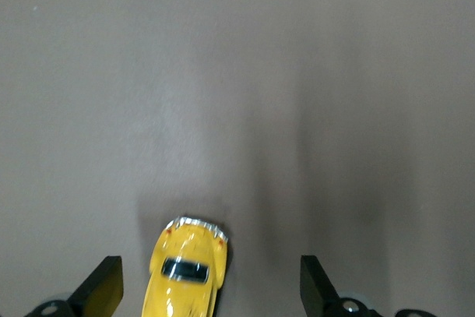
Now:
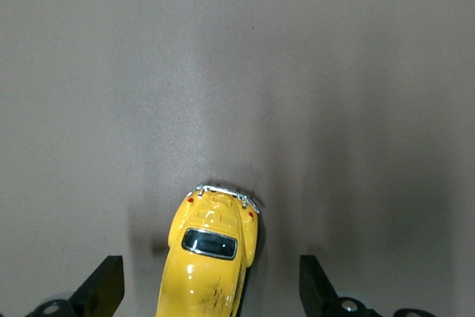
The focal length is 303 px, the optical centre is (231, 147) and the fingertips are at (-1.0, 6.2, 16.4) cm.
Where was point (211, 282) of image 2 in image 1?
[187, 303]
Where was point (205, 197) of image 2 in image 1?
[181, 229]
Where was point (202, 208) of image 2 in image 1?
[179, 239]
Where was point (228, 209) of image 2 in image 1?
[201, 239]
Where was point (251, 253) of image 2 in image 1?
[221, 275]
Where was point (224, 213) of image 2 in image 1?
[198, 243]
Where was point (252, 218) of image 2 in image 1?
[222, 246]
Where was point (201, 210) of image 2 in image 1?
[177, 241]
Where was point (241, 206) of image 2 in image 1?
[212, 236]
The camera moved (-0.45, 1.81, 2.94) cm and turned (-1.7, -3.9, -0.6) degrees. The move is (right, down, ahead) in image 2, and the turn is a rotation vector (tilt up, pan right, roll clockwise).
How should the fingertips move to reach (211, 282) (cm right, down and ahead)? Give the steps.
Same point in image 1: (187, 303)
Lens distortion: small
With the camera's turn undone = (187, 303) rotated by (1.7, 3.9, 0.6) degrees = (207, 290)
Disparity in y = 290 - 282 = 8 px, too small to triangulate
Depth by eye ≈ 13.4 cm
Right of the camera = (x - centre x) * depth / focal length = (211 - 231) * 13.4 / 303 = -0.9 cm
Down from the camera = (y - centre y) * depth / focal length = (282 - 147) * 13.4 / 303 = 6.0 cm
Offset = (right, down, depth) - fingertips = (-0.9, 6.0, 13.4) - (-1.0, 6.2, 16.4) = (0.1, -0.2, -3.0) cm
If I closed now, would that point be between the fingertips? maybe
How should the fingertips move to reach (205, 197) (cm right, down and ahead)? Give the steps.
Same point in image 1: (181, 229)
Lens distortion: small
With the camera's turn undone = (181, 229) rotated by (1.7, 3.9, 0.6) degrees = (201, 218)
Disparity in y = 218 - 197 = 21 px
Pixels from centre = 218 - 147 = 71 px
Depth = (focal length * move down - pixels from centre * move ahead) / disparity = (303 * 1.81 - 71 * 2.94) / 21 = (548.43 - 208.74) / 21 = 339.69 / 21 = 16.2 cm
Right of the camera = (x - centre x) * depth / focal length = (205 - 231) * 16.2 / 303 = -1.4 cm
Down from the camera = (y - centre y) * depth / focal length = (197 - 147) * 16.2 / 303 = 2.7 cm
Offset = (right, down, depth) - fingertips = (-1.4, 2.7, 16.2) - (-1.0, 6.2, 16.4) = (-0.4, -3.5, -0.2) cm
If I closed now, would that point be between the fingertips? no
